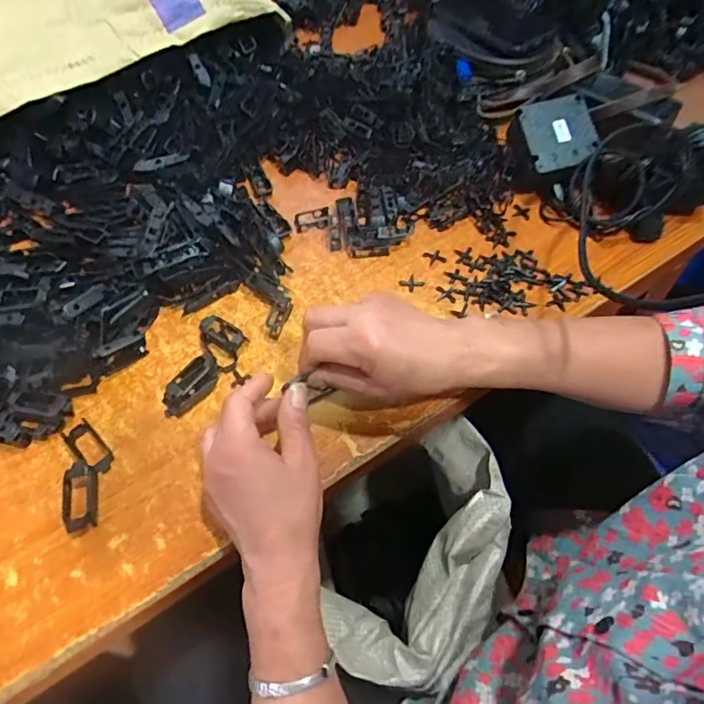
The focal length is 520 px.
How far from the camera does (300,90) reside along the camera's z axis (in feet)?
2.058

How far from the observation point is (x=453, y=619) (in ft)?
1.580

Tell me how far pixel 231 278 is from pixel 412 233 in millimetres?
188

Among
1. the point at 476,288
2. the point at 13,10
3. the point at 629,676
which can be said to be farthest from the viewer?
the point at 13,10

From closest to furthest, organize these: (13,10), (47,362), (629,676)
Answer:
(629,676) → (47,362) → (13,10)

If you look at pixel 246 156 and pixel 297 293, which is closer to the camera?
pixel 297 293

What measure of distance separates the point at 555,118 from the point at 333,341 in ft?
1.225

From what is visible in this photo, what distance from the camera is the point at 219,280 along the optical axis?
0.507 metres

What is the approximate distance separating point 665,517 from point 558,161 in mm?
362

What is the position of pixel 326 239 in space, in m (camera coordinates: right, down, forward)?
(-0.027, -0.118, 0.540)

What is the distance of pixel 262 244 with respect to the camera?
1.720 ft

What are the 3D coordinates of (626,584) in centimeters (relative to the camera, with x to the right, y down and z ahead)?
(16.2, 13.7, 30.5)

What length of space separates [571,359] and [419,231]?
0.748ft

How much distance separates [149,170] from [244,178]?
0.106m

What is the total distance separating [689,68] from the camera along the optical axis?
712 millimetres

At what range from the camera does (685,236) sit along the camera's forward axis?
529mm

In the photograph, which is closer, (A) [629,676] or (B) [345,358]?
(A) [629,676]

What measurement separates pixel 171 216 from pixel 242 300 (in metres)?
0.117

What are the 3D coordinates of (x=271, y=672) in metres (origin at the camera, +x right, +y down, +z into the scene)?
(-0.046, 0.183, 0.294)

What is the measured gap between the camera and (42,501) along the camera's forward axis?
0.400m

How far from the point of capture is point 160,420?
0.435m

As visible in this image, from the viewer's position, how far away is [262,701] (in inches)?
11.58
